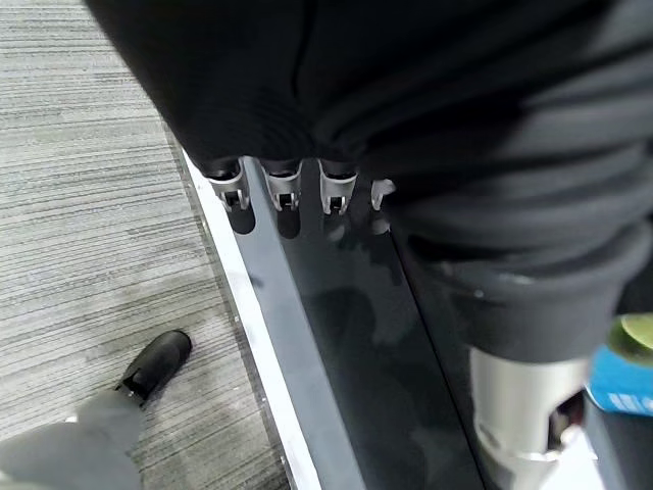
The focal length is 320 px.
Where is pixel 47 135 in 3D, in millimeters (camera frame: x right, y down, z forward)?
(-492, -231, 546)

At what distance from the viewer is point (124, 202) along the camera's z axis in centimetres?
57.9

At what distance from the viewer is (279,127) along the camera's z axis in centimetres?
7.7

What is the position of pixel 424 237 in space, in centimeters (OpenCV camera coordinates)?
(2.0, -0.6, 6.5)

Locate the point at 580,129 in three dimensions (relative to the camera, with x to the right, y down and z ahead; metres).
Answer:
(0.036, -0.020, 0.045)

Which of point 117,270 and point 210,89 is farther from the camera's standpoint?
point 117,270

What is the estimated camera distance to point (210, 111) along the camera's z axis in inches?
2.89

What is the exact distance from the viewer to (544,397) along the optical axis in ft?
0.205

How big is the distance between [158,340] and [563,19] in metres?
0.615

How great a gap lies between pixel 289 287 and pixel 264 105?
0.449 meters

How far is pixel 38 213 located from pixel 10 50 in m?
0.304

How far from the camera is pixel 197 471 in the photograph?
1.855ft

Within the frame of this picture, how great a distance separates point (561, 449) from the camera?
6.5 centimetres

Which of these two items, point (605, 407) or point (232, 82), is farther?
point (605, 407)

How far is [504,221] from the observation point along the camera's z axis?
0.053 metres

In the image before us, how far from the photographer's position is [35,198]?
52.8cm

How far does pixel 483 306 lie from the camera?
0.200ft

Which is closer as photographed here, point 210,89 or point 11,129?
point 210,89

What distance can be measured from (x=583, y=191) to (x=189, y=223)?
2.141ft

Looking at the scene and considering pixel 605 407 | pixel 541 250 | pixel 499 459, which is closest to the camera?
pixel 541 250

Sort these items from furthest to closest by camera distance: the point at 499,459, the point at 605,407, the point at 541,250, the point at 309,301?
the point at 309,301 > the point at 605,407 > the point at 499,459 > the point at 541,250

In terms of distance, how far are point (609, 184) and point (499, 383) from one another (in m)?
0.042

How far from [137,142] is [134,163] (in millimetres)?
44
